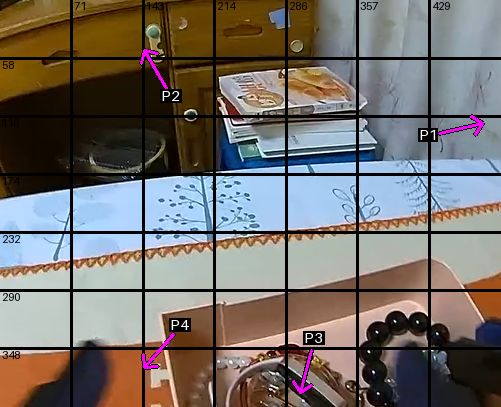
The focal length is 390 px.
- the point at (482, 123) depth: 484 millimetres.
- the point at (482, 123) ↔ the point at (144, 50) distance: 689 millimetres.
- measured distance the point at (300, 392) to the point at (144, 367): 98 millimetres.
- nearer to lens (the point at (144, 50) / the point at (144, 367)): The point at (144, 367).
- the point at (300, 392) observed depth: 183 millimetres.
